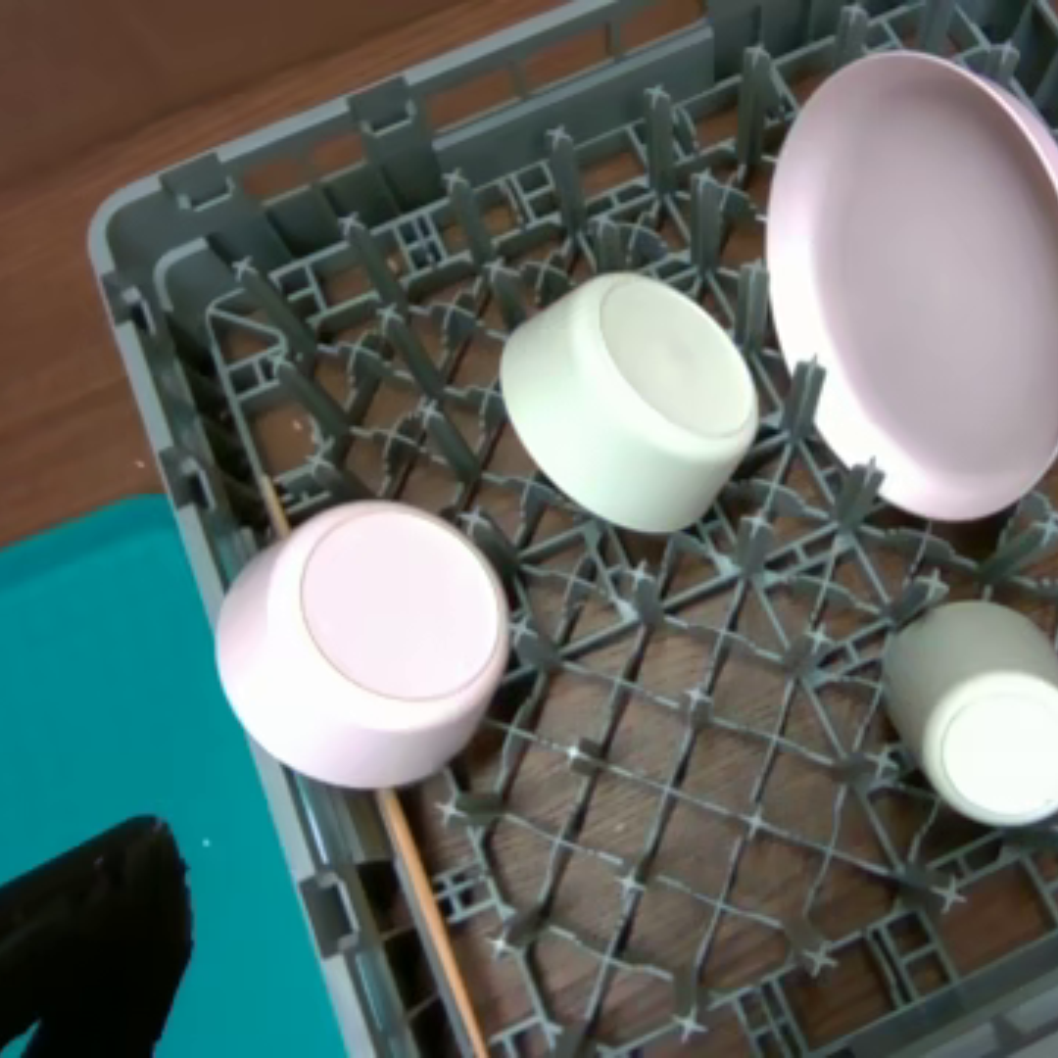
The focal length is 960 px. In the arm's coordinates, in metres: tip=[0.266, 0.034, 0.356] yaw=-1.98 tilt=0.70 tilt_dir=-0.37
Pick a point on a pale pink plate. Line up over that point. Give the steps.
Pale pink plate: at (933, 251)
Going straight down, the gripper lands at: (666, 809)
Error right in the picture ≈ 0.109 m
Error up in the picture ≈ 0.218 m
Picture right, in the arm's axes = (cos(yaw), sin(yaw)) = (cos(-1.98), sin(-1.98)) = (-0.398, -0.917)
Picture up, in the arm's axes = (-sin(yaw), cos(yaw)) = (0.917, -0.398)
Move = error right × picture right + error up × picture up = 0.109 × (-0.398, -0.917) + 0.218 × (0.917, -0.398) = (0.157, -0.187) m
New position = tip + move = (0.266, 0.034) + (0.157, -0.187) = (0.423, -0.153) m
Distance to move = √(0.157² + (-0.187)²) = 0.244 m
Lined up before the move (within 0.02 m)? 0.244 ≥ 0.02, so no
